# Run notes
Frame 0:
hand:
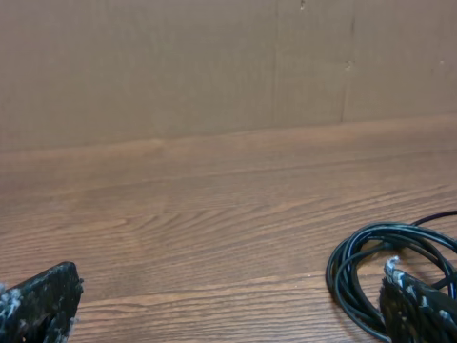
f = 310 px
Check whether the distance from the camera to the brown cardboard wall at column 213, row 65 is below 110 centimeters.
Yes
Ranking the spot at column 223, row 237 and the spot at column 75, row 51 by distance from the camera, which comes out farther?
spot at column 75, row 51
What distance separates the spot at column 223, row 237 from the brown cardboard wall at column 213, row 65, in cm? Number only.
34.3
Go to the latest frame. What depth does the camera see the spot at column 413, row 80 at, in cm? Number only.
62.1
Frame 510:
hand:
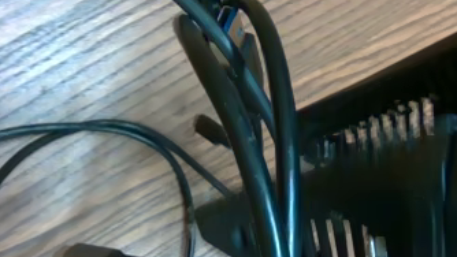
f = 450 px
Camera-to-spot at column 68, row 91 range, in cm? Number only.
27.7
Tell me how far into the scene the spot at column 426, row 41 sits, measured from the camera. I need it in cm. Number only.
39.6
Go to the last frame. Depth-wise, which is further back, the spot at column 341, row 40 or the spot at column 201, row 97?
spot at column 341, row 40
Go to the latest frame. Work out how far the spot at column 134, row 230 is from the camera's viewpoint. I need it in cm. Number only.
28.6
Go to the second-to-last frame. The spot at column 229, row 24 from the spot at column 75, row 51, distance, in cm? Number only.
26.8
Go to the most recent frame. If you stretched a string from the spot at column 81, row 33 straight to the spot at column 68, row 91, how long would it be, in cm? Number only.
3.5
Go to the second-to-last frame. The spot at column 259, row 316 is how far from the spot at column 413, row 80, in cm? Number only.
58.8
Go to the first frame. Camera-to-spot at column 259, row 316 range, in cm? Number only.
26.9
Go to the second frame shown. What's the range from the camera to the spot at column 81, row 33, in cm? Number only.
28.2
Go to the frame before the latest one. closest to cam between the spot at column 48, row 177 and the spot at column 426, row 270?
spot at column 426, row 270
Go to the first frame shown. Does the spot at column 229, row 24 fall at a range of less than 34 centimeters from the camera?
No
